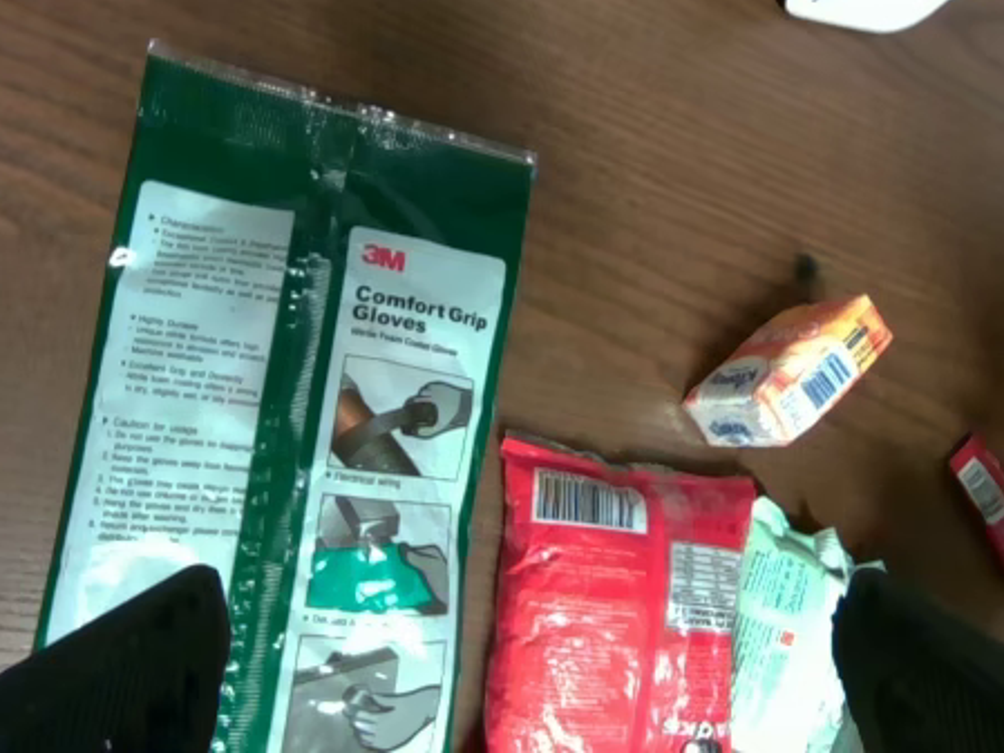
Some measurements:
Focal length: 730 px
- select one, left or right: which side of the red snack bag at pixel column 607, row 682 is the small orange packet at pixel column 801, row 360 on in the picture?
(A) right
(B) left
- (A)
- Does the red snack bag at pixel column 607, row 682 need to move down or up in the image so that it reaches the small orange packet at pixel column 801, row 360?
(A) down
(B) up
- (B)
